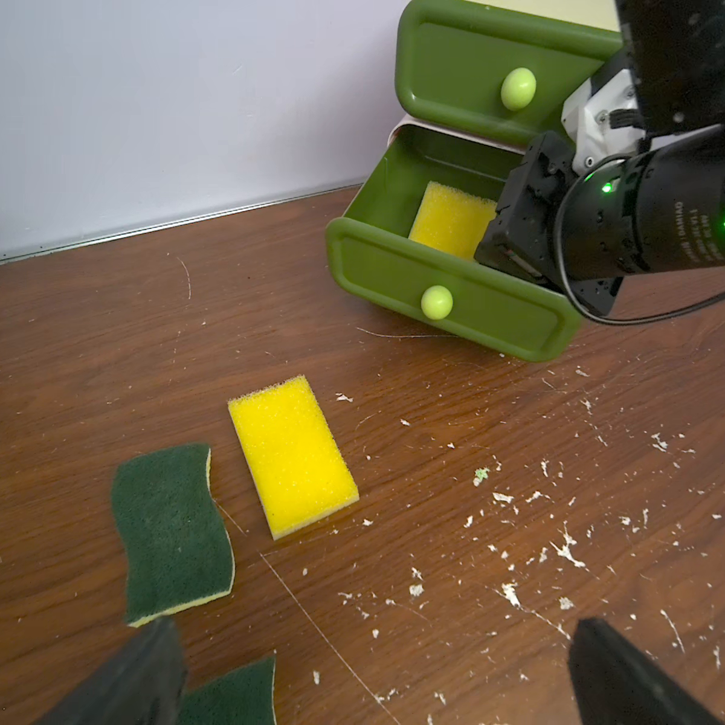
> How should I move, left or right, to get my gripper in line with the dark green plastic drawer at (x=512, y=315)?
right
> Robot, is the yellow sponge at (x=302, y=476) under 10 cm from your finger tips? (Y/N)
N
> How far forward until the jaws are level with the dark green plastic drawer at (x=512, y=315)?
23.5 cm
